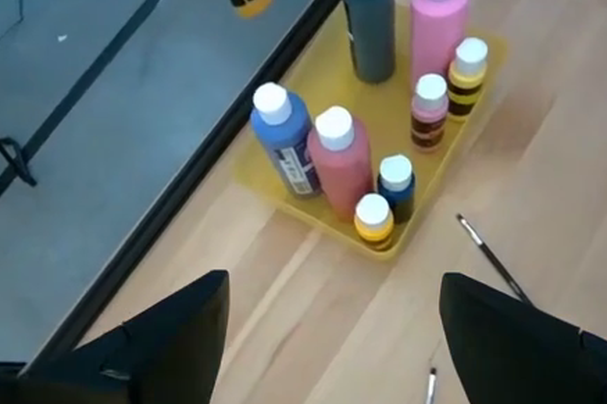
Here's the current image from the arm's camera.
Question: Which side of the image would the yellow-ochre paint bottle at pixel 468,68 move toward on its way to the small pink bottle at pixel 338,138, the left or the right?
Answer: Left.

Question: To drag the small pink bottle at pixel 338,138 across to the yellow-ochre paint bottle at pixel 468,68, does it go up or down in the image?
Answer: Up.

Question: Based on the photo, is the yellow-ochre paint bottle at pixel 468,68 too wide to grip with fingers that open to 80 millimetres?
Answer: No.

